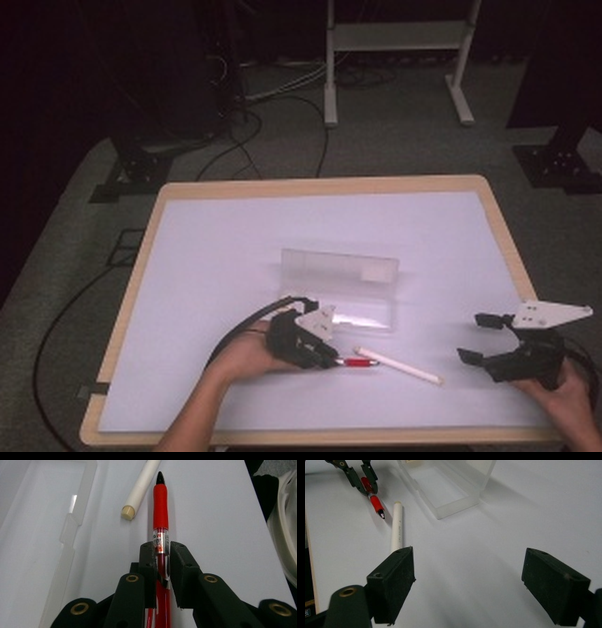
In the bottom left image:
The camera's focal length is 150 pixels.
please estimate depth for the white pen at (141, 486)
Options: 6.2 centimetres | 13.5 centimetres | 9.1 centimetres | 4.2 centimetres
13.5 centimetres
Pick the farther one: the spot at (183, 506) or the red pen at (160, 505).
Options: the red pen at (160, 505) | the spot at (183, 506)
the spot at (183, 506)
the spot at (72, 541) vs the spot at (80, 470), which is further away
Options: the spot at (72, 541) | the spot at (80, 470)
the spot at (80, 470)
Please report the distance between the lens and the spot at (215, 559).
Options: 4.2 centimetres | 12.5 centimetres | 21.7 centimetres | 7.2 centimetres
12.5 centimetres
Of the spot at (21, 556) and the spot at (190, 491), which lies nearer to the camera?
Options: the spot at (190, 491) | the spot at (21, 556)
the spot at (21, 556)
